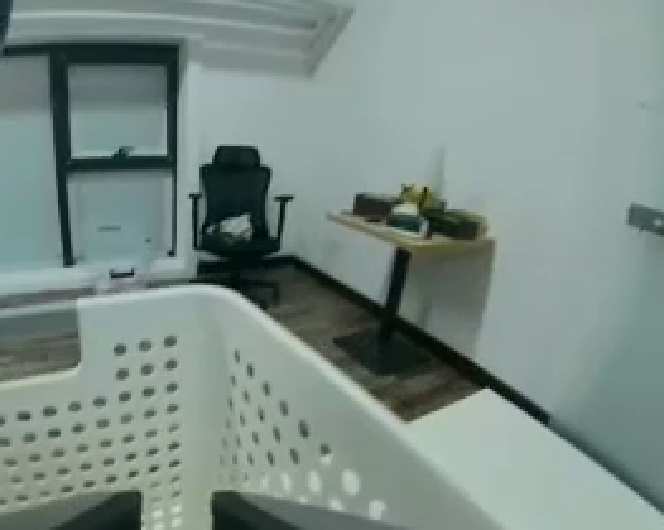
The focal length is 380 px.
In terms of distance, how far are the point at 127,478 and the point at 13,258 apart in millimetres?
3132

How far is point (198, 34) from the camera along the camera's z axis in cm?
253.8

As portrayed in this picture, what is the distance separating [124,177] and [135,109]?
55.5 cm

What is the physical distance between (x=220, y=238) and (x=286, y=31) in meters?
1.79

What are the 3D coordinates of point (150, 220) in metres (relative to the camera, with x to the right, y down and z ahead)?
(-1.475, -0.402, 2.938)

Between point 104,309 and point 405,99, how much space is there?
257.3 centimetres

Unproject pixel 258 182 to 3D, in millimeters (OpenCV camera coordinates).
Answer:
(-537, -641, 2944)

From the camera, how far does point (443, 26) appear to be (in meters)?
2.15

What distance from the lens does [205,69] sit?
266.7 cm

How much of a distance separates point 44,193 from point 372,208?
92.96 inches

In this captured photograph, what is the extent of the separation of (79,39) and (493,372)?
3.36 metres

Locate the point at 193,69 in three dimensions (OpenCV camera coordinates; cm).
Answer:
(-92.0, -149.0, 259.2)

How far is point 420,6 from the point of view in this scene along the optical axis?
7.328ft

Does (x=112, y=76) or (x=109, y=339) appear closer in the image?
(x=109, y=339)

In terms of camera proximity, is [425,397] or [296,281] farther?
[296,281]

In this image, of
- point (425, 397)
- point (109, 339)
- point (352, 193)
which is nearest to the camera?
point (109, 339)

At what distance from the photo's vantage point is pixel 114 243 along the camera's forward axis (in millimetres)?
2793

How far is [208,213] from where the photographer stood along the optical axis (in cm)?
270.1

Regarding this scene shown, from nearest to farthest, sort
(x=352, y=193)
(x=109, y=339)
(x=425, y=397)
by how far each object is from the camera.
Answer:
(x=109, y=339)
(x=425, y=397)
(x=352, y=193)

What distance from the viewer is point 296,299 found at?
290.6 centimetres

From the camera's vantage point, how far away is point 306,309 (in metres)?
2.79

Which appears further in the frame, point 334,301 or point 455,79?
point 334,301

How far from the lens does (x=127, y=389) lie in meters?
0.19
